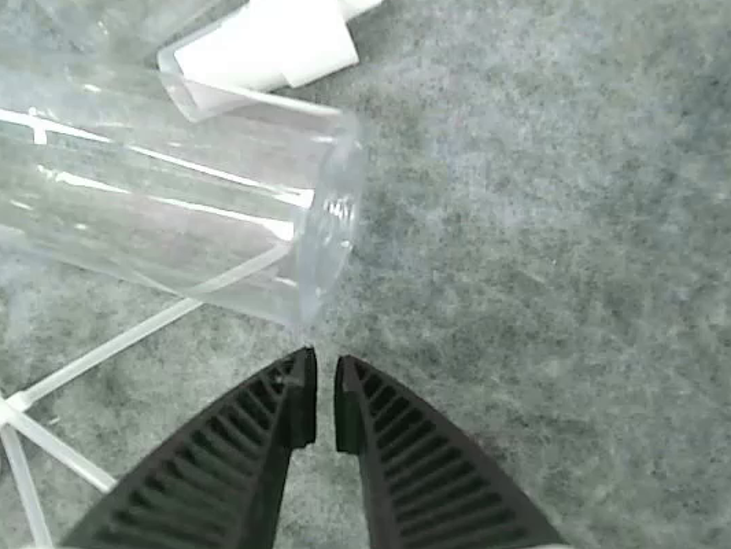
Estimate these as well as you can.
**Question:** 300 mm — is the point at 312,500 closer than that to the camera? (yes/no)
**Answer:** Yes.

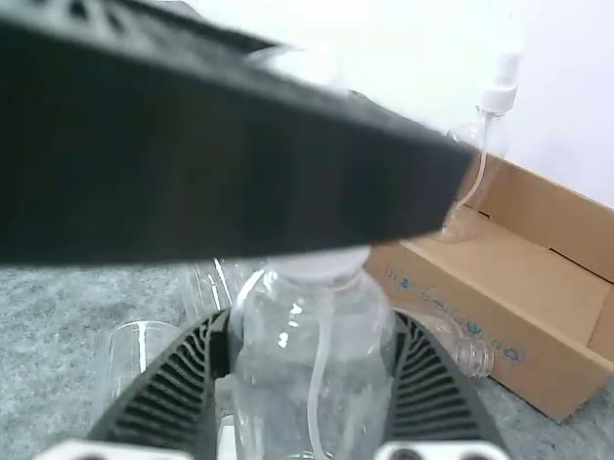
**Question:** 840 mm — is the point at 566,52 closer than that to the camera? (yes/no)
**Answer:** Yes.

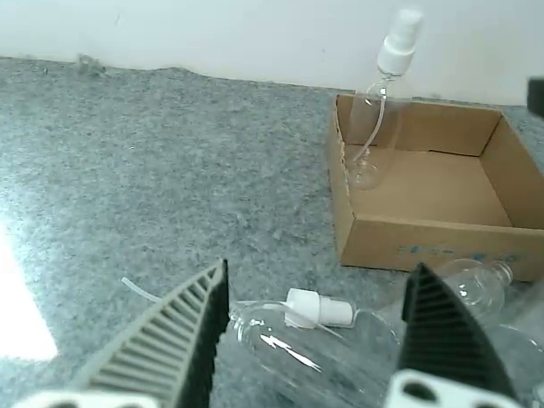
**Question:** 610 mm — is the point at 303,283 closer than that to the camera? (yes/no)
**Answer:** Yes.

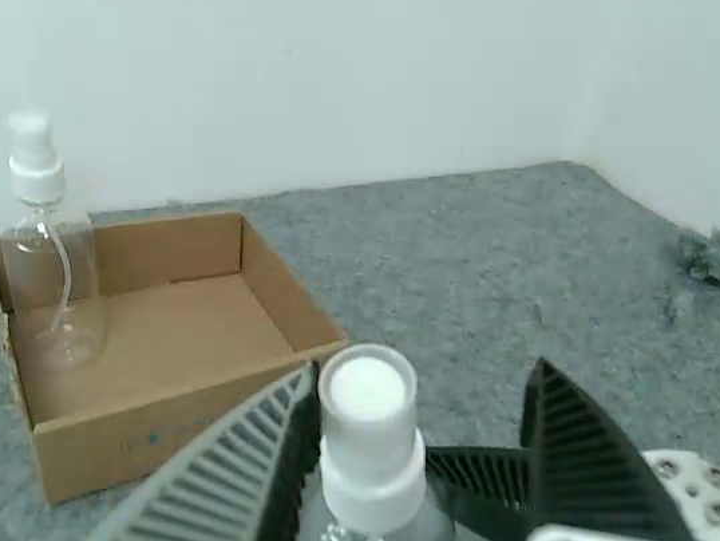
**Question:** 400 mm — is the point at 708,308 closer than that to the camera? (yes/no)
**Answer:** No.

